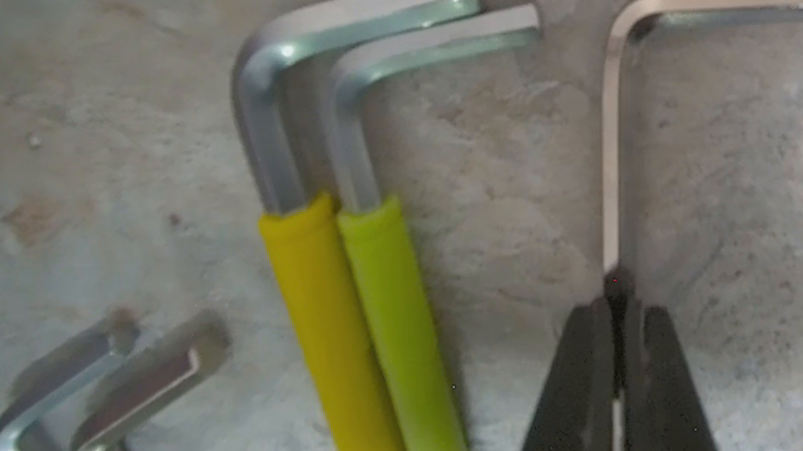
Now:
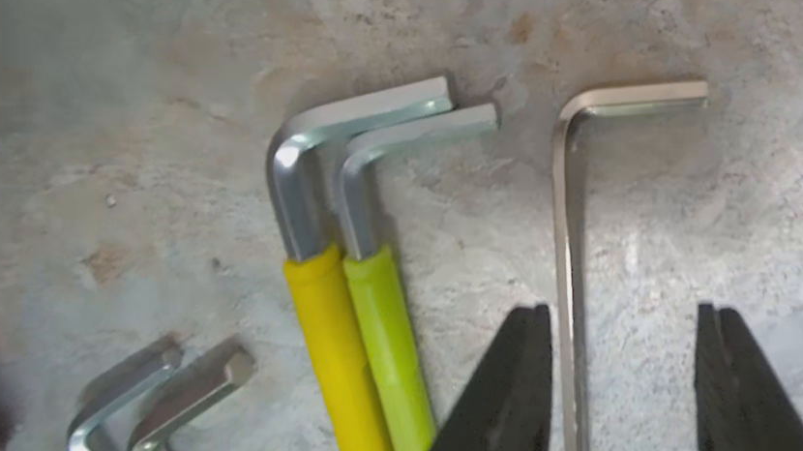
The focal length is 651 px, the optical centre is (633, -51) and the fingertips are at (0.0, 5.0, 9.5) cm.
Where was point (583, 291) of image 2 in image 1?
[647, 252]
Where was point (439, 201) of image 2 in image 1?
[462, 138]
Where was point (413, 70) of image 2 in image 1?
out of view
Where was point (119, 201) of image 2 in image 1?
[44, 141]
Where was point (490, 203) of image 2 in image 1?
[529, 140]
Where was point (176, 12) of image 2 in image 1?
out of view
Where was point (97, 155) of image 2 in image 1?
[12, 81]
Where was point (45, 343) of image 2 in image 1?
out of view
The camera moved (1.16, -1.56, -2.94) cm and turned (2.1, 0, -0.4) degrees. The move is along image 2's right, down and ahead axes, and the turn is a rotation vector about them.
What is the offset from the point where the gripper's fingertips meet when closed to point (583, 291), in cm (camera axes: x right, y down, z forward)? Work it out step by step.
Match in image 1: (647, 252)
Lens distortion: small
Corrected for the turn = (647, 252) rotated by (-2.1, 0, 0.4) degrees = (645, 282)
Disparity in x = 645 - 583 = 62 px
Pixels from centre = 645 - 633 = 12 px
Depth = (focal length * move right - pixels from centre * move ahead) / disparity = (651 * 1.16 - 12 * (-2.94)) / 62 = (755.16 - (-35.28)) / 62 = 790.44 / 62 = 12.7 cm
Right of the camera: about -1.0 cm
Down from the camera: about 6.2 cm
From the fingertips = (right, down, depth) - fingertips = (-1.0, 6.2, 12.7) - (0.0, 5.0, 9.5) = (-1.0, 1.2, 3.2) cm
Is that point where the fingertips would close? no
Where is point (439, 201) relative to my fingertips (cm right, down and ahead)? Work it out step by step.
Match in image 1: (462, 138)
Lens distortion: small, but non-square pixels can throw off triangulation
Estimated depth: about 12.0 cm
Right of the camera: about -3.6 cm
Down from the camera: about 4.3 cm
From the fingertips = (right, down, depth) - fingertips = (-3.6, 4.3, 12.0) - (0.0, 5.0, 9.5) = (-3.6, -0.7, 2.5) cm
Is that point where the fingertips would close? no
